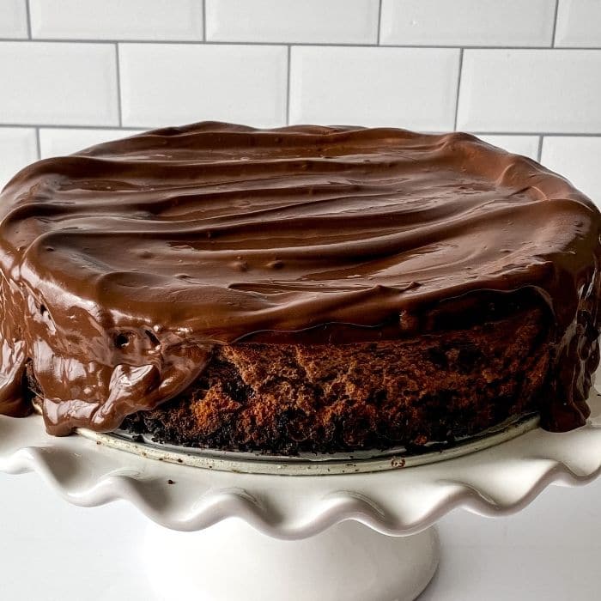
Prompt: How long is the cake stand pedestal at (x=289, y=565) in reality?
Response: around 12 centimetres

Prompt: What distance separates the cake stand pedestal at (x=289, y=565) from the camera?
Response: around 51 centimetres

